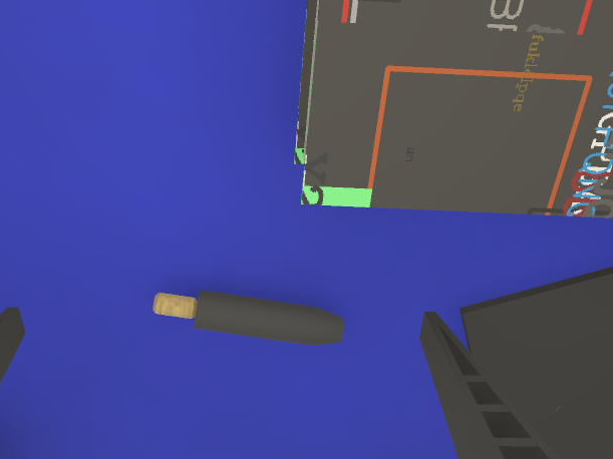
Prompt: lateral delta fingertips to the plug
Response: Right: 0.3in

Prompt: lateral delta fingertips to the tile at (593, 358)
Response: Right: 4.1in

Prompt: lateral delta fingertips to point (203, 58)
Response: Left: 0.1in

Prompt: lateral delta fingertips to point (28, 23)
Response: Left: 1.6in

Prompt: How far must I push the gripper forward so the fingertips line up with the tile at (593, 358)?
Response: 0.3in

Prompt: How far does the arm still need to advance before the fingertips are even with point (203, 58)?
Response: 0.5in

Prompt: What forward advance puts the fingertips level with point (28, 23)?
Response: 0.5in

